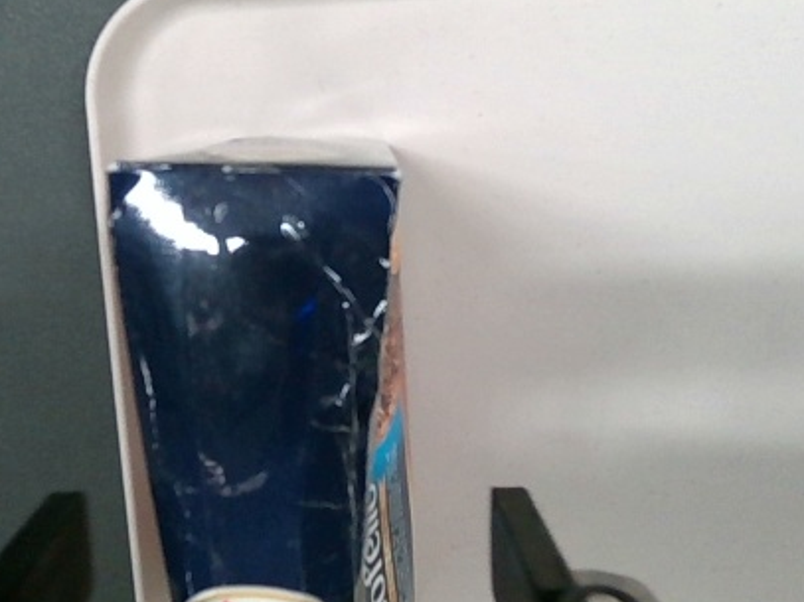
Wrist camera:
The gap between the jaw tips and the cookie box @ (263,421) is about 53 mm.
